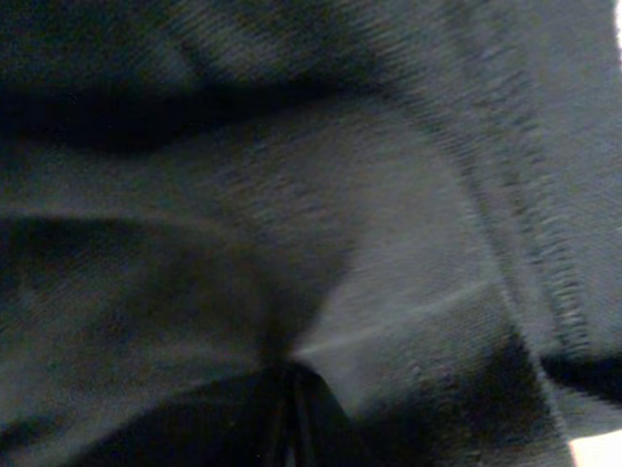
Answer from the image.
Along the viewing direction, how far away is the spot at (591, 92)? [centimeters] Somewhere near 6.3 cm.
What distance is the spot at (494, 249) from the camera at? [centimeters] Estimated at 7.8 cm.
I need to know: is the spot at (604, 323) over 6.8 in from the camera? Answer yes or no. No
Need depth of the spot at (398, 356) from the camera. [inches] About 3.5 in.
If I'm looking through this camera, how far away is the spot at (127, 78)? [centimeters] That's 6.3 cm.
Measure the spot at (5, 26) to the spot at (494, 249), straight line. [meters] Around 0.087 m.
